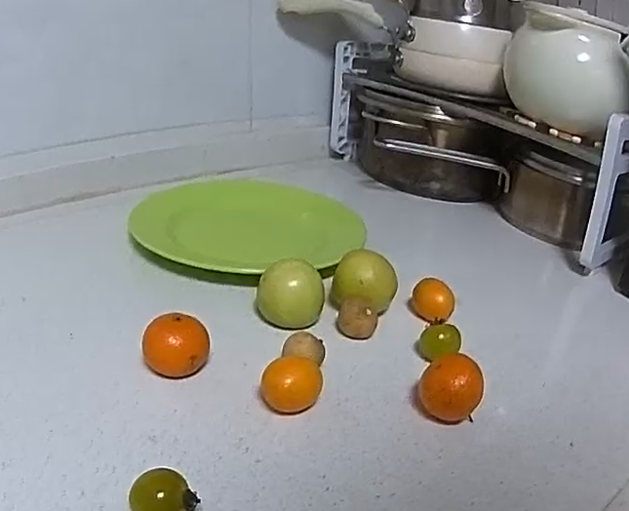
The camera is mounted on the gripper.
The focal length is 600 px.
Tell me how far into the scene point [369, 175] sits, measured from the camera. Report lengths in centimeters.
79.6 centimeters
How much is the distance from the green plate @ [247, 227] to point [159, 255], in centimeters?
9.9 centimeters
Estimate the distance from the camera to the green plate @ [247, 227]. Report lengths in centimeters.
58.0 centimeters
